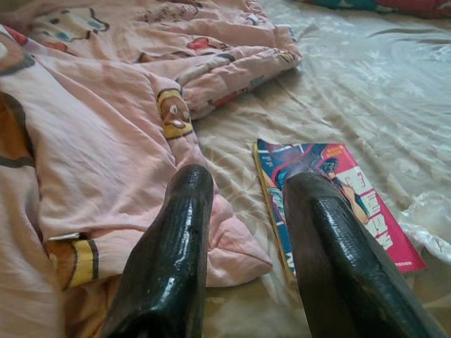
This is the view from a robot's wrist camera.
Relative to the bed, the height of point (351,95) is 0 centimetres.
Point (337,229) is 21 centimetres above the bed.
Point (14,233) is 7 centimetres above the bed.
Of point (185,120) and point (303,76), point (303,76) is lower.
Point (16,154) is 9 centimetres above the bed.
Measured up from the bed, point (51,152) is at 9 centimetres.
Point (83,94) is 8 centimetres above the bed.
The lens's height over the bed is 26 centimetres.
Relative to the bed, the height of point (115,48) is 2 centimetres.
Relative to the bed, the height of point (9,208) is 8 centimetres.
